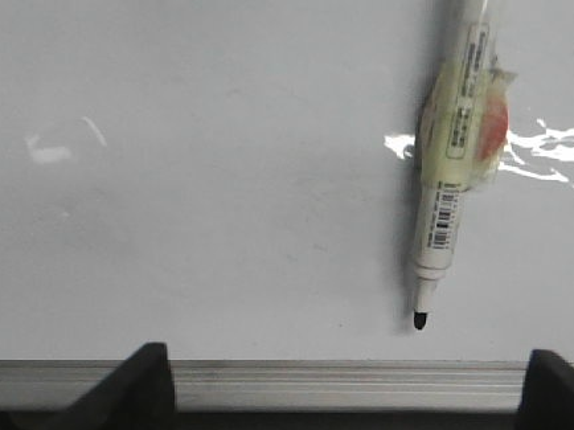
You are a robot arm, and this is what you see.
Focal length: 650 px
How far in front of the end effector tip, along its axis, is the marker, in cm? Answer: 11.3 cm.
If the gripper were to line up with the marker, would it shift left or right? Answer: Right.
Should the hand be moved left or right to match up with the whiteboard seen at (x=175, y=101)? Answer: Left.
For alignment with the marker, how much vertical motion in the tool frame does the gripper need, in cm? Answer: Up by 2.3 cm.
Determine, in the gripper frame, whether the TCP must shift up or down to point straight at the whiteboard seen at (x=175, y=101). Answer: Up.
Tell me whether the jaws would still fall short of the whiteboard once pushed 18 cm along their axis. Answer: Nope.
